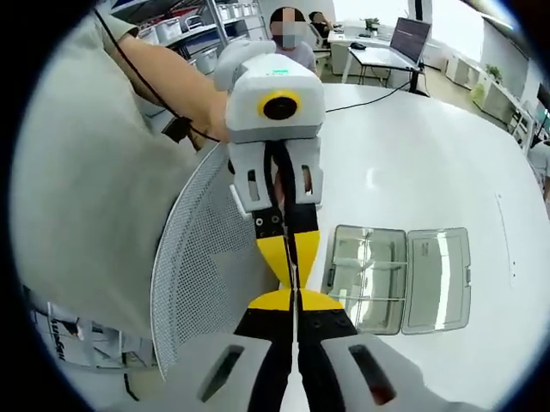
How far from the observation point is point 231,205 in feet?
0.908

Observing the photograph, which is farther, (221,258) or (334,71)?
(334,71)

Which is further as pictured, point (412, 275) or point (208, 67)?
point (208, 67)

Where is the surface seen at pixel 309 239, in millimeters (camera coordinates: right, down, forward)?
(16, 24, 137)

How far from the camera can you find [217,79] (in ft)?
0.334

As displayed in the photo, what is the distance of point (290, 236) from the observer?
14.0 cm

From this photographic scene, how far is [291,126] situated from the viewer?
0.423ft

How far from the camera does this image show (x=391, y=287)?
9.70 inches

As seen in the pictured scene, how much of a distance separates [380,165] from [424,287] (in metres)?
0.277

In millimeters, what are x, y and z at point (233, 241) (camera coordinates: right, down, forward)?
(-90, 53, 279)

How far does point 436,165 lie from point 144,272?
2.003ft

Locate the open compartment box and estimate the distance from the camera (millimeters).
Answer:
(372, 276), 263 millimeters

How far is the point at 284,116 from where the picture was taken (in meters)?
0.113

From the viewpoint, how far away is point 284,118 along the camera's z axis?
11.6 centimetres

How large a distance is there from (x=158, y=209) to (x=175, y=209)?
0.025 metres

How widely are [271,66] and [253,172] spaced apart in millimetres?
84

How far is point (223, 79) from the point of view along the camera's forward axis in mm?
101

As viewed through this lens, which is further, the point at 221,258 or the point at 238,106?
the point at 221,258
